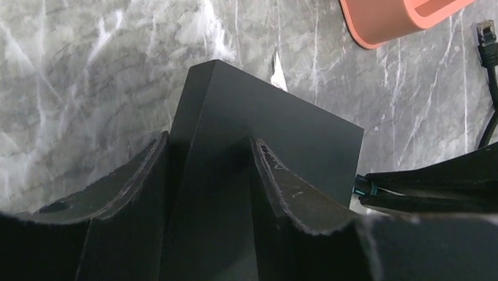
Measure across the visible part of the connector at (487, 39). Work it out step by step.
Physical size ~ 4.4 cm
Endpoints: (486, 21), (490, 67)
Size in pixels = sqrt((490 - 486)**2 + (67 - 21)**2) = 46 px
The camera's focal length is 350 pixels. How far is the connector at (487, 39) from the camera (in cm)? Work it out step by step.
Depth = focal length * physical size / size in pixels = 350 * 4.4 / 46 = 33.5 cm
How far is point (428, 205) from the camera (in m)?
0.167
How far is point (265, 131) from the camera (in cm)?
15.6
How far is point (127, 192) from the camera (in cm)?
8.8
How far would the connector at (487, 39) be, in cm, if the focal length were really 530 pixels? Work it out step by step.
Depth = focal length * physical size / size in pixels = 530 * 4.4 / 46 = 50.7 cm
